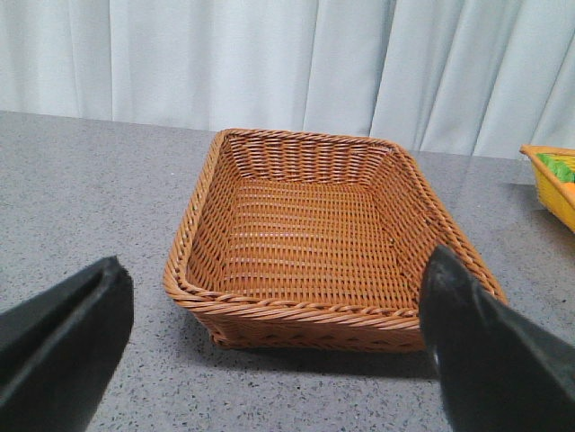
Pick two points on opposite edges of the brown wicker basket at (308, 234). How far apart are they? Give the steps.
Actual size ≈ 24.5 cm
Opposite edges: (175, 236), (471, 244)
Size in pixels = √((471 - 175)² + (244 - 236)²) = 296 px
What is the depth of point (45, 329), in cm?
6.9
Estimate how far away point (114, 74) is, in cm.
69.7
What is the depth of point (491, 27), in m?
0.684
